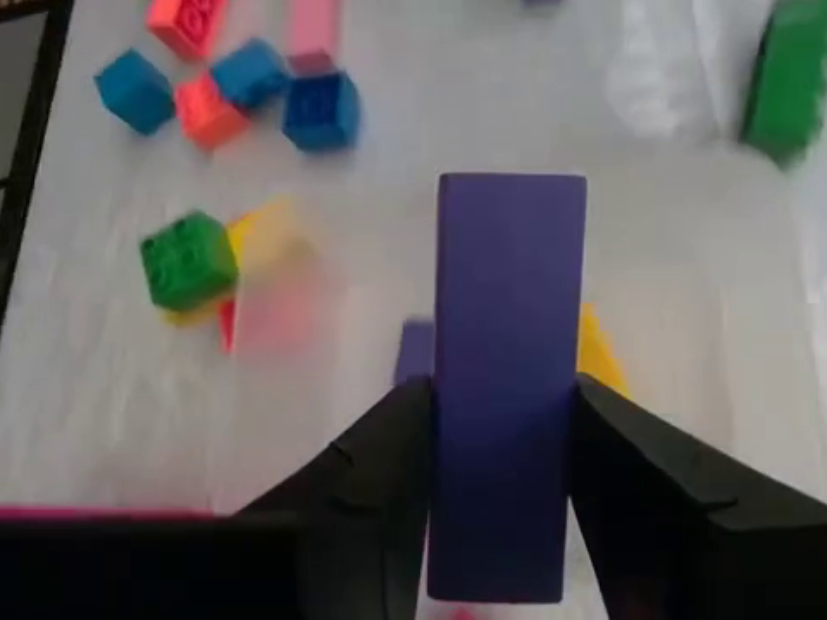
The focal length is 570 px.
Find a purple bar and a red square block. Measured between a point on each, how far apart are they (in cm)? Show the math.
Purple bar: pixel (512, 216), depth ~ 9.1 cm
Red square block: pixel (190, 35), depth ~ 33.0 cm
Offset in the image plane ~ 21.6 cm
Depth offset = 33.0 - 9.1 = 23.9 cm
Distance = sqrt(offset in the image plane**2 + depth offset**2) = sqrt(21.6**2 + 23.9**2) = 32.2 cm
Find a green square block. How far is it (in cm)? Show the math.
Position in the image: (190, 267)
Edges: (174, 222), (202, 304)
Span in the image = sqrt((202 - 174)**2 + (304 - 222)**2) = 87 px
Actual span ~ 3.6 cm
Depth = focal length * actual span / span in the image = 570 * 3.6 / 87 = 23.6 cm
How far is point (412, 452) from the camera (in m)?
0.08
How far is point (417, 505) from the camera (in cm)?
8.6
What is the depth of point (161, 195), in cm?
32.5
